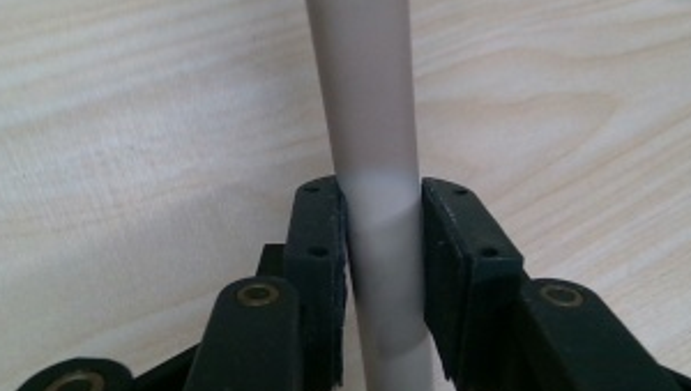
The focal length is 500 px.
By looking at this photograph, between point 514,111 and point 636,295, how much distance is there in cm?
6.7

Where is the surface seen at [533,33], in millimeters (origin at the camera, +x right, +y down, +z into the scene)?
(61, -53, 165)

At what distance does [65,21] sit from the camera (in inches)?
5.61

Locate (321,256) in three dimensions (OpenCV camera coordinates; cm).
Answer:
(-0.4, 1.0, 8.0)

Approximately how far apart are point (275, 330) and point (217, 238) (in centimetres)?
7.3

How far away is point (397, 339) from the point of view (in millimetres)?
100

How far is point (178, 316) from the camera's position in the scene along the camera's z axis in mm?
128

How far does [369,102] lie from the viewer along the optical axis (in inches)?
3.43

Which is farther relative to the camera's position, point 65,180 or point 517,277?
point 65,180

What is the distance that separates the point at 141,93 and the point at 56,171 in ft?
0.101

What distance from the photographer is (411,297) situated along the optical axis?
0.099 metres

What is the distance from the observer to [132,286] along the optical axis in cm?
12.8

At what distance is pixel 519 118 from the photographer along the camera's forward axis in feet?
0.514

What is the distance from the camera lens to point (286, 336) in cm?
6.5

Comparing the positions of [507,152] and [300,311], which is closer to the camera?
[300,311]

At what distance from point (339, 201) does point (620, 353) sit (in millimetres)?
56

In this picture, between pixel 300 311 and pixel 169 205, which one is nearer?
pixel 300 311

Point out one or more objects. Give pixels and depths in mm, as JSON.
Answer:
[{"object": "handle", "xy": [360, 83], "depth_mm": 86}]
